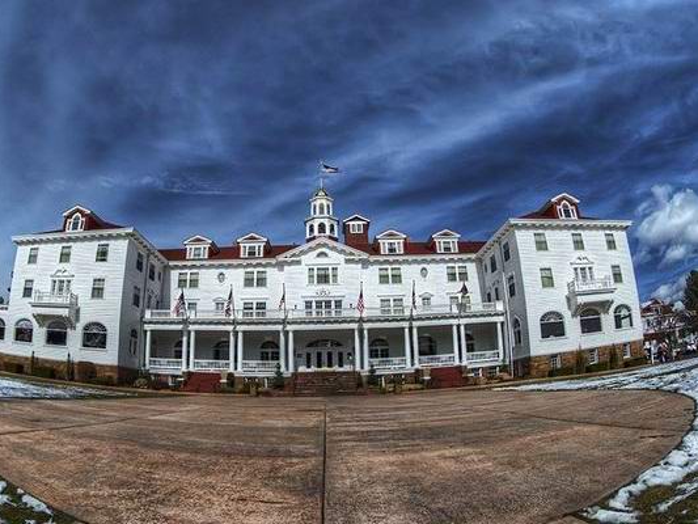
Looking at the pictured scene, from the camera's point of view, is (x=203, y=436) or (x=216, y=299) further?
(x=216, y=299)

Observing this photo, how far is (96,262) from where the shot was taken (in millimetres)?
38613

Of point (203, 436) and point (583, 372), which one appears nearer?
point (203, 436)

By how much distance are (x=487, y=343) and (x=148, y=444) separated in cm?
4021

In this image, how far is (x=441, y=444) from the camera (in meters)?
6.93

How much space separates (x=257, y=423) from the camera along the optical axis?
960cm

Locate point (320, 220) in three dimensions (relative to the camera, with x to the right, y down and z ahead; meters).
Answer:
(-3.10, -4.31, 52.00)

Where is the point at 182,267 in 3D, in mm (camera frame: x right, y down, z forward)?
(-15676, 574, 45657)

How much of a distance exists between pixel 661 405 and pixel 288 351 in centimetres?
3366

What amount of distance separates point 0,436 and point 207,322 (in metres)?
34.4

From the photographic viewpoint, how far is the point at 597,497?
170 inches

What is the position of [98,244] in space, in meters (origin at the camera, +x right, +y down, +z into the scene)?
(-20.33, -1.42, 38.99)

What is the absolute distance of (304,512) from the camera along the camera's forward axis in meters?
4.12

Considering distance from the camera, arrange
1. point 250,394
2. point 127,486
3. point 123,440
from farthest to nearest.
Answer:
point 250,394 → point 123,440 → point 127,486

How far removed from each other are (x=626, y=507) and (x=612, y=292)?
39256mm

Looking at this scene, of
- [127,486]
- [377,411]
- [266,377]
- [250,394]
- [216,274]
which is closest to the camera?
[127,486]

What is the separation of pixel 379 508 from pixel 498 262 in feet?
135

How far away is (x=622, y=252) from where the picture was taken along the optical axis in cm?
4200

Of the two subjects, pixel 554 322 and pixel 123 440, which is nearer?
pixel 123 440

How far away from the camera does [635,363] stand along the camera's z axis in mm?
37938

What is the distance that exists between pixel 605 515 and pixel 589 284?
128ft

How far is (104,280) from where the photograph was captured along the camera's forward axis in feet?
125

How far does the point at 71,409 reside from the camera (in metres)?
10.5
